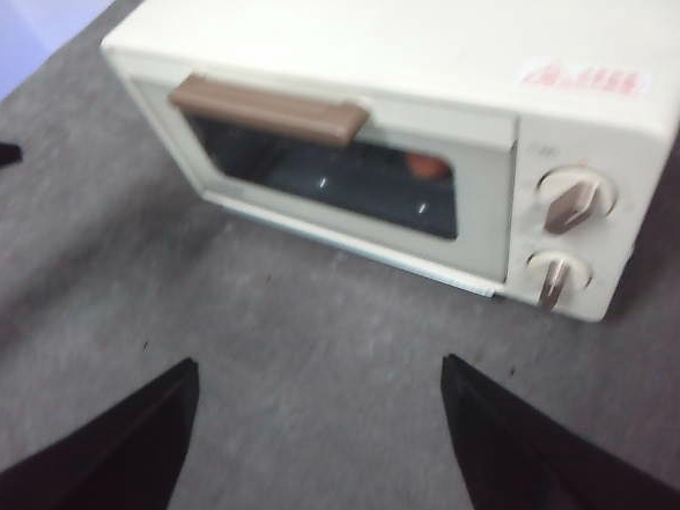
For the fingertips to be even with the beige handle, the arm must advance 20.1 centimetres.
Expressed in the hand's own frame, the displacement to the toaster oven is 7.5 centimetres to the right, 3.1 centimetres up and 17.0 centimetres forward.
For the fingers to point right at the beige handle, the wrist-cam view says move up.
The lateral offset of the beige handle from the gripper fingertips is 1.8 centimetres to the left.
